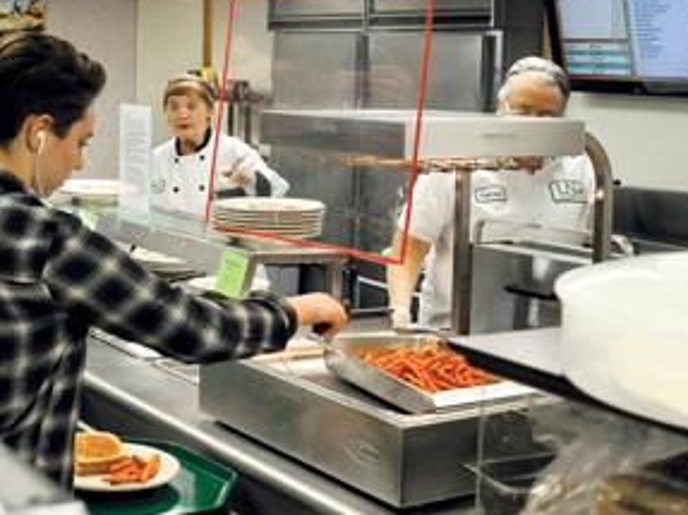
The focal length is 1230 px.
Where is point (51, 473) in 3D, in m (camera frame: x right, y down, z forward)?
(-0.55, 0.40, 2.31)

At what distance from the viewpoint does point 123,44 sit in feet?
33.8

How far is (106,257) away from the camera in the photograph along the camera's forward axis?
2.17m

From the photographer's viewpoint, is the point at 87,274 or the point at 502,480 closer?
the point at 502,480

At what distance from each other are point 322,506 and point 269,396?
36cm

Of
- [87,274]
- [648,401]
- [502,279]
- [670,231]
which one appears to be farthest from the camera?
[670,231]

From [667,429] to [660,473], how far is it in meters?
0.11

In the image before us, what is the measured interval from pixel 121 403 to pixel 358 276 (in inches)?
147

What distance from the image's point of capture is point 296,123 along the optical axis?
2.60 m

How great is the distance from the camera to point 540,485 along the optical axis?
4.27ft

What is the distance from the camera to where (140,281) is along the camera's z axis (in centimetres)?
219

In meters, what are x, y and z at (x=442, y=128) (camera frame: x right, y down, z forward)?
(0.19, -0.25, 2.39)

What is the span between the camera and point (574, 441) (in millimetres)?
1281

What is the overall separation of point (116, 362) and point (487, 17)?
144 inches

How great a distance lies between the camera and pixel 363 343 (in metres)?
2.72

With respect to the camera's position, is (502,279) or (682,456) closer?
(682,456)

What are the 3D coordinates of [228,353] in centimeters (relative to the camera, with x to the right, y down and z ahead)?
(-21, 18, 228)

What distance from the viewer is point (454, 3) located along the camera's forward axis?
660cm

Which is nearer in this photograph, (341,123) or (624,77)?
(341,123)

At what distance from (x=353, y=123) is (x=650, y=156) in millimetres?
3930

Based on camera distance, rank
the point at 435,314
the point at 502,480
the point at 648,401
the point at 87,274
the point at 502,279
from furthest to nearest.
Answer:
1. the point at 435,314
2. the point at 502,279
3. the point at 87,274
4. the point at 502,480
5. the point at 648,401

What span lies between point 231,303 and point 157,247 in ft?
2.67

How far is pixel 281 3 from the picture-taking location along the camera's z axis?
810 centimetres
